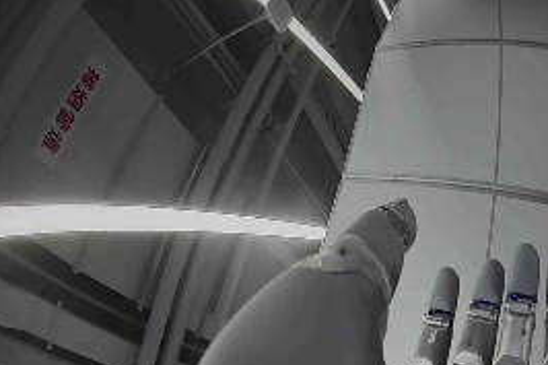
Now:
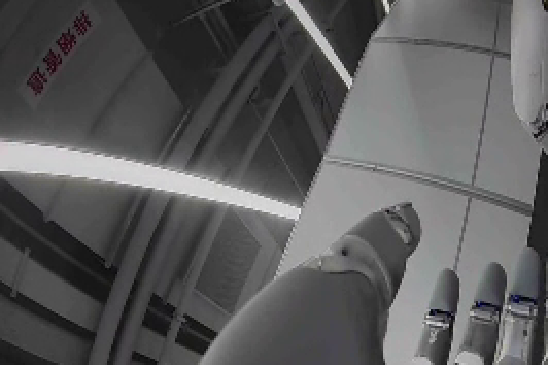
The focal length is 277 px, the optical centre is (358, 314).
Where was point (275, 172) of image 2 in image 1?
[295, 195]
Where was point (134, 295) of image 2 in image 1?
[169, 334]
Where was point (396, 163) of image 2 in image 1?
[416, 172]
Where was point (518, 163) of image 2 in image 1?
[540, 155]
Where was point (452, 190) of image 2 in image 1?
[474, 190]
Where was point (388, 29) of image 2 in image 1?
[392, 36]
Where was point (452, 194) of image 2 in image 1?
[475, 195]
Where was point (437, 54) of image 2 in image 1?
[444, 53]
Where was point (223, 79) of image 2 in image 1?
[235, 112]
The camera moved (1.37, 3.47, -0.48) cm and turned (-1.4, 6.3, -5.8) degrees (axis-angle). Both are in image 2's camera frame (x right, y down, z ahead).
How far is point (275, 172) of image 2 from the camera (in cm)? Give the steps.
Match in image 1: (295, 195)
Lens distortion: too large to triangulate
Estimated depth: about 294.6 cm
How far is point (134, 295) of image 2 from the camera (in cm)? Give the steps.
Match in image 1: (169, 334)
Lens distortion: too large to triangulate
Estimated depth: about 170.9 cm
